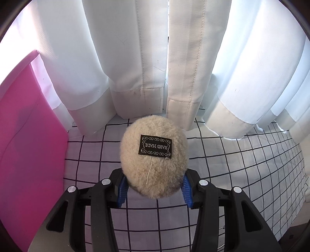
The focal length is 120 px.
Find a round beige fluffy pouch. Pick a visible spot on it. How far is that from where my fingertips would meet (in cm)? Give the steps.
Where the fingertips would meet: pixel (154, 160), depth ≈ 13.1 cm
Round beige fluffy pouch: pixel (153, 157), depth ≈ 8.3 cm
Forward = object depth - fingertip depth = 8.3 - 13.1 = -4.8 cm
Right of the fingertips ≈ 0.0 cm
Down from the fingertips ≈ -1.5 cm
Distance = sqrt(forward^2 + right^2 + down^2) = sqrt((-4.8)^2 + 0.0^2 + (-1.5)^2) = 5.0 cm
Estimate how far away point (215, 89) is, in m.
0.225
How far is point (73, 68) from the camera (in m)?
0.118
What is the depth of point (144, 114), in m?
0.243
